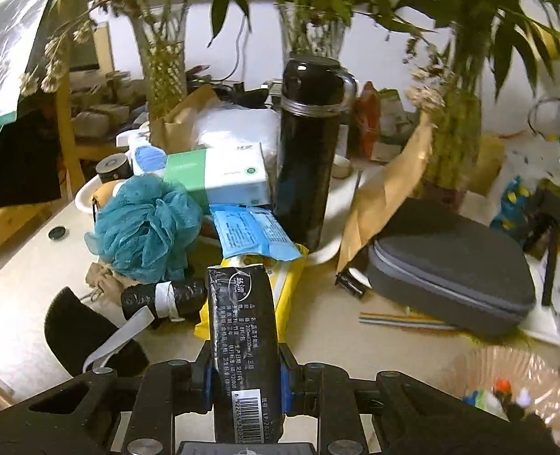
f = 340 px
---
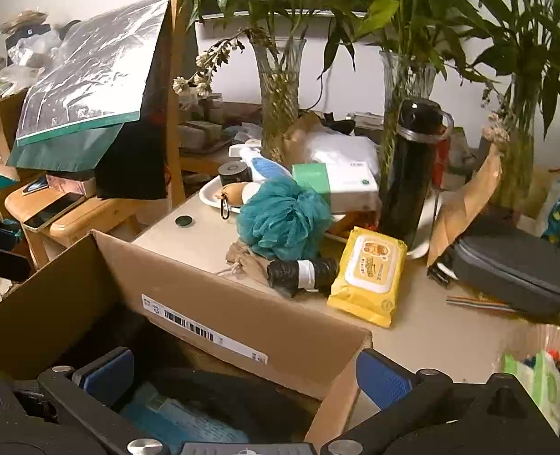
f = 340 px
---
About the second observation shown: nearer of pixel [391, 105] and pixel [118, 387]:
pixel [118, 387]
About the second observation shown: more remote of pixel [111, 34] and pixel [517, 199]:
pixel [111, 34]
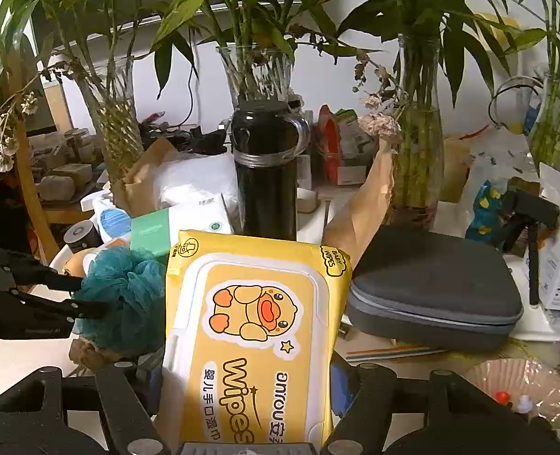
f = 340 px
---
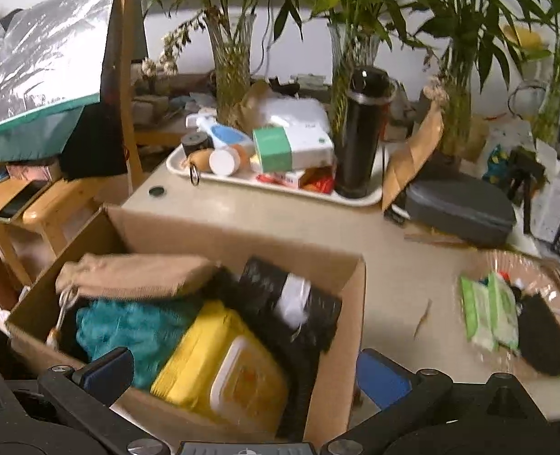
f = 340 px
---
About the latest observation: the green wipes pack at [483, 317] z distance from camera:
15.5 in
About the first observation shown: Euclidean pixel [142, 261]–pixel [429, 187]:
16.1 in
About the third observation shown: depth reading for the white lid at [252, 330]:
4.4 in
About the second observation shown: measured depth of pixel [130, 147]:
30.0 in
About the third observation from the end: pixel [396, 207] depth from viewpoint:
19.7 in
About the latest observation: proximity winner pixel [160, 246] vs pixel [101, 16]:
pixel [160, 246]
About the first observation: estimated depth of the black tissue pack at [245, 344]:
4.1 in
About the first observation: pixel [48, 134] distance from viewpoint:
25.9 in
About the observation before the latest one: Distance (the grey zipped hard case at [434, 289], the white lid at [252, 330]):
11.1 in
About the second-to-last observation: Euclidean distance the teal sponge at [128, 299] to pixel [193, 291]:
9.6 in
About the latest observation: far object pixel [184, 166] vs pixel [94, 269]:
pixel [184, 166]
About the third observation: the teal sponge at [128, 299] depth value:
12.6 in
